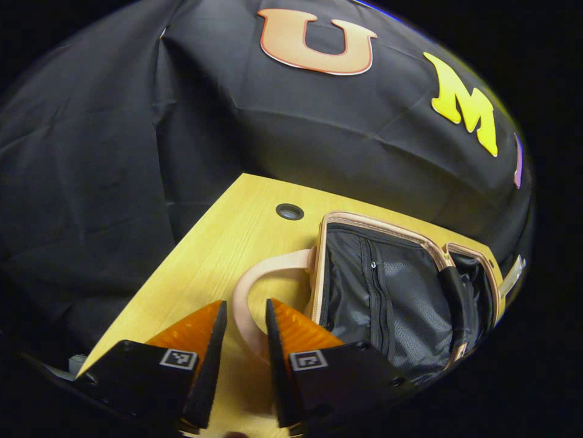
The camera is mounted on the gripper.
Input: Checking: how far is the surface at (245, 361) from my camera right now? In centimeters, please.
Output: The depth is 11.4 centimeters.
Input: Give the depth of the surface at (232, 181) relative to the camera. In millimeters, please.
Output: Its depth is about 473 millimeters.
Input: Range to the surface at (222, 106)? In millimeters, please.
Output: The surface at (222, 106) sits about 356 millimeters away.
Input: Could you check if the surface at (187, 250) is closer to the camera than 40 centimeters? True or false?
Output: True.
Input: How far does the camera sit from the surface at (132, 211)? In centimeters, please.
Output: Maybe 36.5 centimeters.
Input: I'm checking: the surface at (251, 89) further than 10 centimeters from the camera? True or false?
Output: True.
